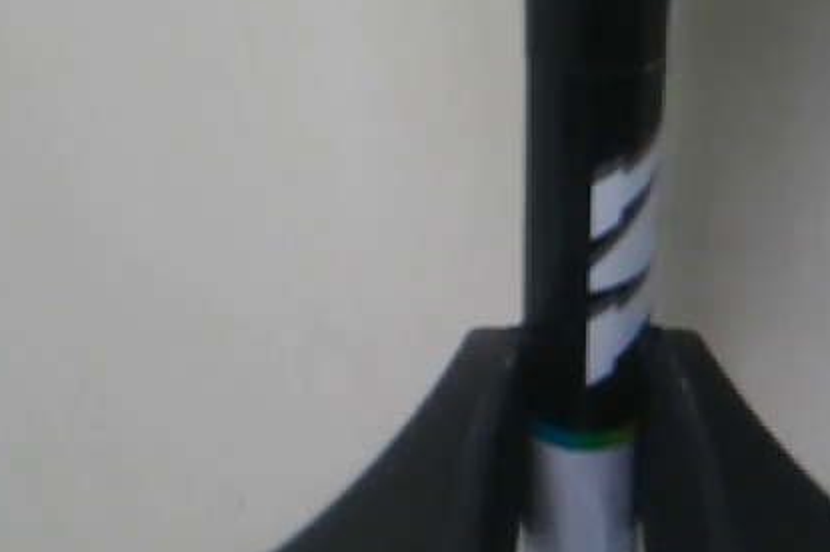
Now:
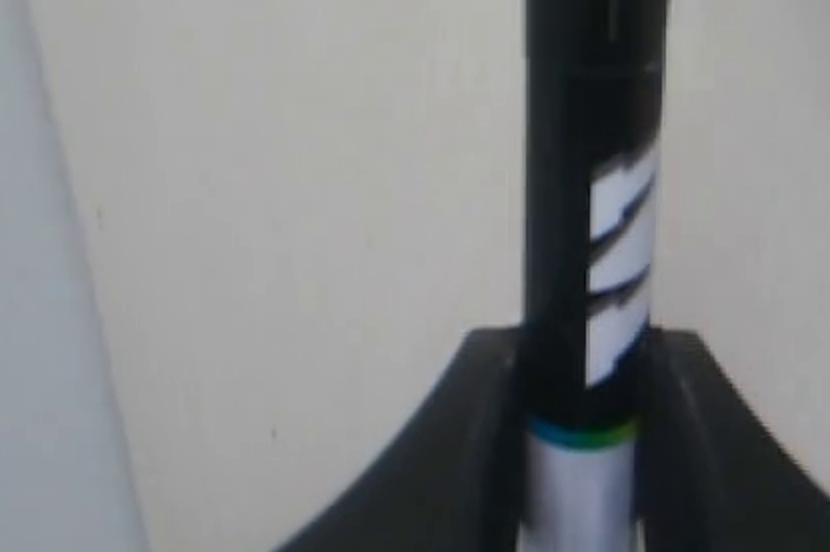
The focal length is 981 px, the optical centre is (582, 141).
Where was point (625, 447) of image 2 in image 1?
moved
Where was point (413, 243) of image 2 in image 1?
[303, 490]
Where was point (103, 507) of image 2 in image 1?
out of view
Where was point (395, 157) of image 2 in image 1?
[259, 386]
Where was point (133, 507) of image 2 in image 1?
out of view
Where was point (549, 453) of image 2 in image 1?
moved
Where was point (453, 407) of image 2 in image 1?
on the gripper
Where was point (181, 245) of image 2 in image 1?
out of view
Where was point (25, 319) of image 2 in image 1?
out of view
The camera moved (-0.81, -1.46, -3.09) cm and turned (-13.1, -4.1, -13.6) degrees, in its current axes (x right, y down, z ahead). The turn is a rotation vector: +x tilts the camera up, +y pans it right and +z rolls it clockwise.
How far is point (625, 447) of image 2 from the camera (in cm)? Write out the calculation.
In image 1: it moved, so can't triangulate
Depth ≈ 10.3 cm
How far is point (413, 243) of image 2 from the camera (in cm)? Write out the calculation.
In image 1: (303, 490)
Lens distortion: small
With the camera's turn undone = (303, 490) rotated by (13.1, 4.1, 13.6) degrees = (344, 189)
Parallax in x = 344 − 413 = -69 px
Pixels from centre = 344 − 582 = -238 px
Depth = (focal length × move right − pixels from centre × move ahead) ÷ parallax = (981 × (-0.81) − (-238) × (-3.09)) ÷ (-69) = (-794.61 − 735.42) ÷ (-69) = -1530.03 ÷ (-69) = 22.2 cm
